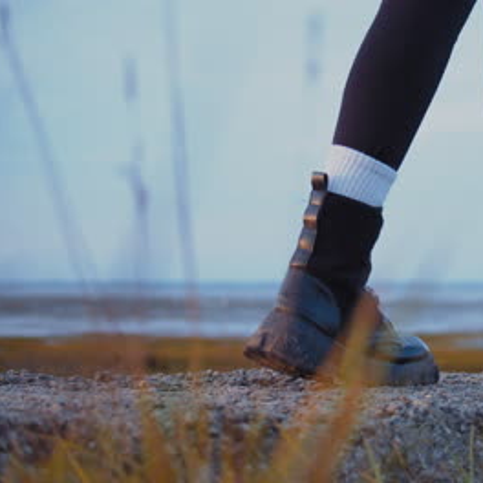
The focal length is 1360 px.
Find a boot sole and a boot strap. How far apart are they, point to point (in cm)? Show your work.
Boot sole: pixel (324, 355), depth ≈ 180.9 cm
Boot strap: pixel (310, 220), depth ≈ 182.1 cm
Difference in the image plane ≈ 18.2 cm
Depth difference = 182.1 - 180.9 = 1.2 cm
Total distance = √(difference in the image plane² + depth difference²) = √(18.2² + 1.2²) = 18.2 cm
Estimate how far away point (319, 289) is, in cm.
183.7
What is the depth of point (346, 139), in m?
1.799
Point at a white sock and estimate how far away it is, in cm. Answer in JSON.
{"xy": [359, 176], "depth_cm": 179.2}
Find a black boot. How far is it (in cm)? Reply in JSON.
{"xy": [335, 300], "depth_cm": 185.9}
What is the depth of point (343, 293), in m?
1.865
